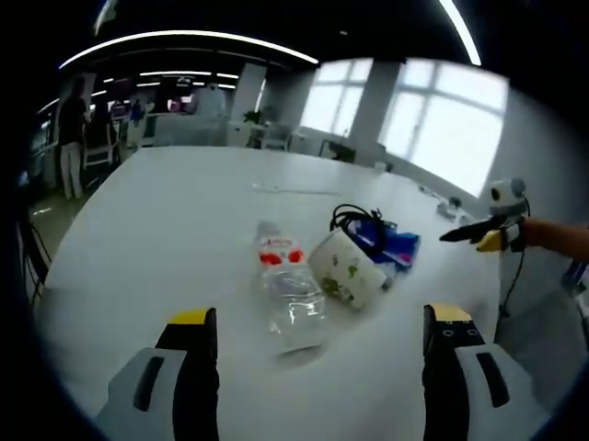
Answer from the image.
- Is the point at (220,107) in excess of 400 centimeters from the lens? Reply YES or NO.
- NO
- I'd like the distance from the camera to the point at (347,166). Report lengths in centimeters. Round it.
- 118 centimeters
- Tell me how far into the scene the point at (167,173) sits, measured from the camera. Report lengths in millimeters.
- 417 millimeters
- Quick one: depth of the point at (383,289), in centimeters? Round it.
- 26 centimeters
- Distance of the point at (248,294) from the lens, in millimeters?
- 199 millimeters
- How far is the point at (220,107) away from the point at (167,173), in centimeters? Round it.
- 224 centimeters
